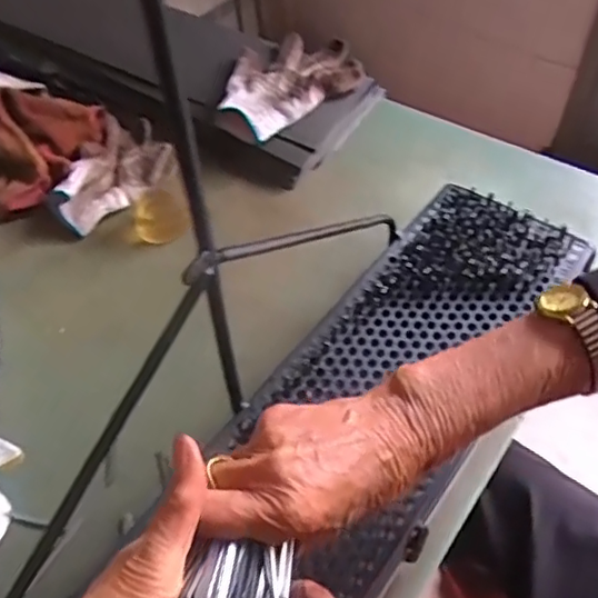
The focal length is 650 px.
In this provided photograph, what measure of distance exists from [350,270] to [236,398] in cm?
23.1

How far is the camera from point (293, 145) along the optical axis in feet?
2.372

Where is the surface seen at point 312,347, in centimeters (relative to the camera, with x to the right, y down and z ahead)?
(1.1, 3.7, 49.6)

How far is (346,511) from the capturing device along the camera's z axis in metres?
0.323

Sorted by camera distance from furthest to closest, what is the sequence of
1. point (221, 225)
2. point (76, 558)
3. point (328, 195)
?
point (328, 195) > point (221, 225) > point (76, 558)

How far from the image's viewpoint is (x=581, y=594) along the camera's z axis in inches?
19.31

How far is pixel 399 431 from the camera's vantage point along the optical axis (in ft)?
1.121

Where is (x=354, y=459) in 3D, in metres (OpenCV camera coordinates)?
(0.028, 0.081, 0.328)

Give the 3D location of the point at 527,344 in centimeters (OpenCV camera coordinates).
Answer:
(12.2, 2.4, 34.8)

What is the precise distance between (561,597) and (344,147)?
50.8cm

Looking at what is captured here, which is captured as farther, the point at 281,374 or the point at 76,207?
the point at 76,207

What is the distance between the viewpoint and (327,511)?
0.316 metres

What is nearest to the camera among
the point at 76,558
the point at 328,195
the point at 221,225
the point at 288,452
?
the point at 288,452

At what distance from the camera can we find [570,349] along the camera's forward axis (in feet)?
1.122

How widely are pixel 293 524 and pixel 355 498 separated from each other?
0.034 m

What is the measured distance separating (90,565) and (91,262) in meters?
0.301

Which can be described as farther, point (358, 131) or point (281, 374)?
point (358, 131)

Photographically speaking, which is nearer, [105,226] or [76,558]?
[76,558]

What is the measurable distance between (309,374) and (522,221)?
0.231 metres

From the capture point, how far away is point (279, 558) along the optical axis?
0.322 metres

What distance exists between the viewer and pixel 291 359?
489 millimetres

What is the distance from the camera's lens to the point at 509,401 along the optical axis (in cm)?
34.0

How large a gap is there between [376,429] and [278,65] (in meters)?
0.592
